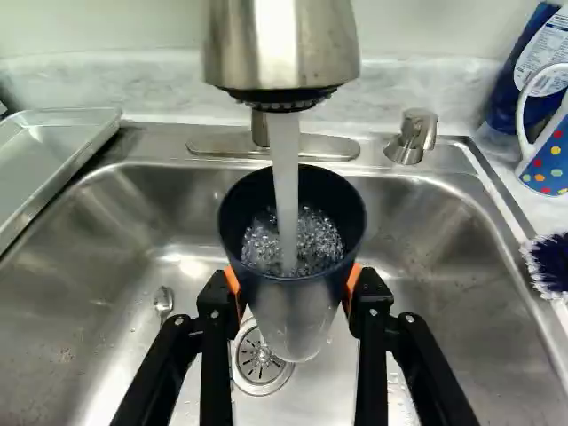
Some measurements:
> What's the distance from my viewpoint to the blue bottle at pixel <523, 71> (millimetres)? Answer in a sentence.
Measured from the camera, the blue bottle at pixel <523, 71> is 247 millimetres away.
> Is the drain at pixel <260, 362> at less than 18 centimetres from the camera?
No.
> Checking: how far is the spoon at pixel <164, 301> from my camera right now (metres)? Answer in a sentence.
The spoon at pixel <164, 301> is at a depth of 0.382 metres.
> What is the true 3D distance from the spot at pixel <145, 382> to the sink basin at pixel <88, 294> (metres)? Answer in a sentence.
Measured in 3D, the distance from the spot at pixel <145, 382> to the sink basin at pixel <88, 294> is 0.321 metres.
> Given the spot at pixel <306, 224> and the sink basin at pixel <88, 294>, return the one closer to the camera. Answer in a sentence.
When the spot at pixel <306, 224> and the sink basin at pixel <88, 294> are compared by distance to the camera, the closer is the spot at pixel <306, 224>.
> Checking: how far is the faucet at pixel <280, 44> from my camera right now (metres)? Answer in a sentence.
The camera sees the faucet at pixel <280, 44> at a depth of 0.056 metres.
